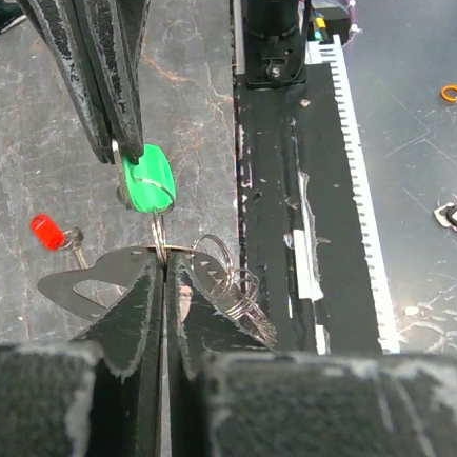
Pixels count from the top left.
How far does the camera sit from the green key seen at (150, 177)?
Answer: 5.3 inches.
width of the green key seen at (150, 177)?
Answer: 0.6 inches.
